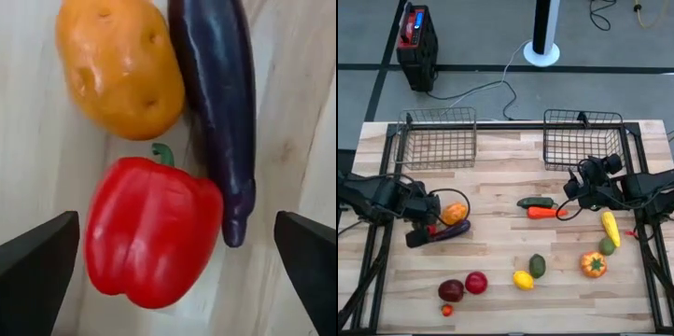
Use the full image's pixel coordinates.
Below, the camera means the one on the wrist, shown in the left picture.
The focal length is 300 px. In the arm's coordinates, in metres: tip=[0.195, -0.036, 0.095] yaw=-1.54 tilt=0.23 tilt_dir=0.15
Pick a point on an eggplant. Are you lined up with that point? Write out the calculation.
Eggplant: pixel (215, 104)
Where the gripper would land: (175, 203)
Gap right in the picture ~ 0.025 m
Gap up in the picture ~ 0.049 m
Picture right, in the arm's axes = (cos(yaw), sin(yaw)) = (cos(-1.54), sin(-1.54)) = (0.031, -1.000)
Picture up, in the arm's axes = (-sin(yaw), cos(yaw)) = (1.000, 0.031)
Move = gap right * picture right + gap up * picture up = 0.025 * (0.031, -1.000) + 0.049 * (1.000, 0.031) = (0.050, -0.023) m
New position = tip + move = (0.195, -0.036) + (0.050, -0.023) = (0.245, -0.059) m
Distance to move = sqrt(0.050**2 + (-0.023)**2) = 0.055 m
Lined up (within 0.02 m)? 0.055 >= 0.02, so no
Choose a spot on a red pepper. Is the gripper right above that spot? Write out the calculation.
Red pepper: pixel (150, 230)
Where the gripper would land: (175, 203)
Gap right in the picture ~ -0.011 m
Gap up in the picture ~ -0.012 m
Picture right, in the arm's axes = (cos(yaw), sin(yaw)) = (cos(-1.54), sin(-1.54)) = (0.031, -1.000)
Picture up, in the arm's axes = (-sin(yaw), cos(yaw)) = (1.000, 0.031)
Move = gap right * picture right + gap up * picture up = -0.011 * (0.031, -1.000) + (-0.012) * (1.000, 0.031) = (-0.012, 0.011) m
New position = tip + move = (0.195, -0.036) + (-0.012, 0.011) = (0.183, -0.025) m
Distance to move = sqrt((-0.012)**2 + 0.011**2) = 0.016 m
Lined up (within 0.02 m)? 0.016 < 0.02, so yes
